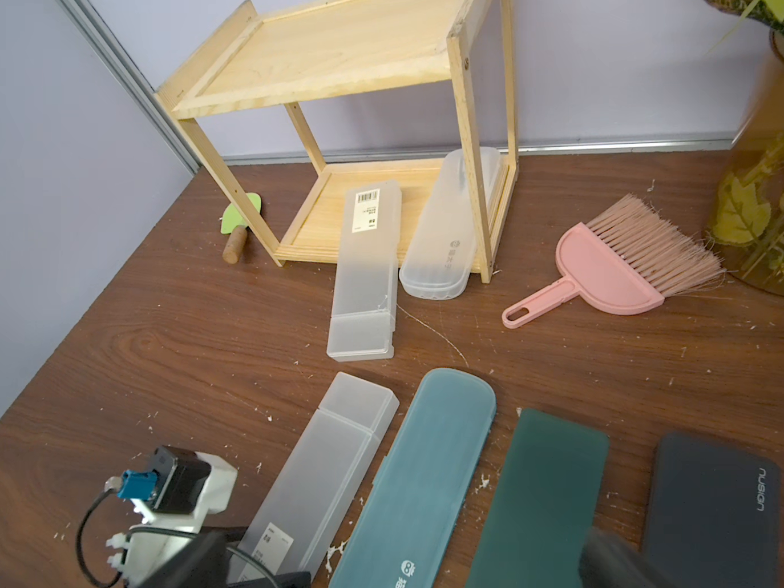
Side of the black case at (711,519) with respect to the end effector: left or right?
Right.

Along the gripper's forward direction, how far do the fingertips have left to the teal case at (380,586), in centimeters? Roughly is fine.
Approx. 13cm.

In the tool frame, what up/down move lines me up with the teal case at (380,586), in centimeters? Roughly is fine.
21cm down.

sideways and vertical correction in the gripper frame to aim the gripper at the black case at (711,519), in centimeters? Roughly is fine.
21cm right; 13cm down.

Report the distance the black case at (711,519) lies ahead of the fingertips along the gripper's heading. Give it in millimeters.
Approx. 119mm.

